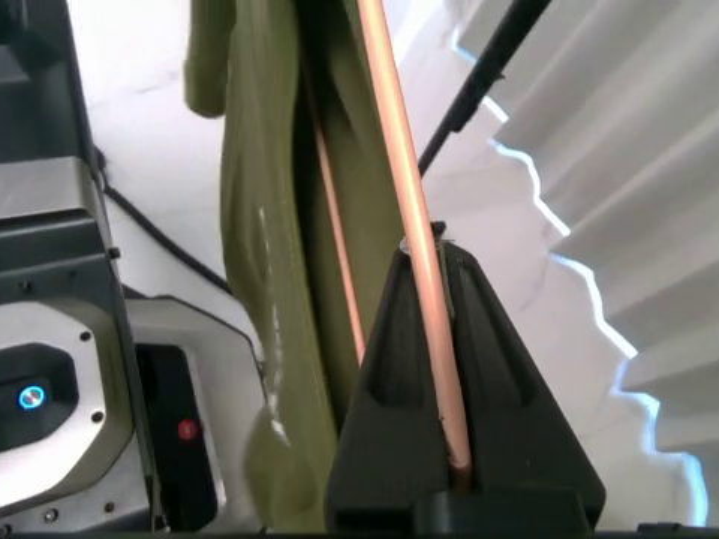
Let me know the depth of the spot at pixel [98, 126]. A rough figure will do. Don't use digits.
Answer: one hundred sixteen centimetres
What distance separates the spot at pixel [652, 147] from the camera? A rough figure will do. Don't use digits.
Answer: one hundred eleven centimetres
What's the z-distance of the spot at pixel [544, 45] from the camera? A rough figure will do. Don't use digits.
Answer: one hundred thirty-four centimetres
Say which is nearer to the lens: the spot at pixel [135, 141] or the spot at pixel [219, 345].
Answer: the spot at pixel [219, 345]
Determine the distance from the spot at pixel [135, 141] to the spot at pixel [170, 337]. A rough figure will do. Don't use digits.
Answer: sixty-one centimetres
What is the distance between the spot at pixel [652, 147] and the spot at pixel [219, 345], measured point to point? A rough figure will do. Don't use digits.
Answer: one hundred six centimetres
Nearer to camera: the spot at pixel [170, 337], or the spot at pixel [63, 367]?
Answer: the spot at pixel [63, 367]
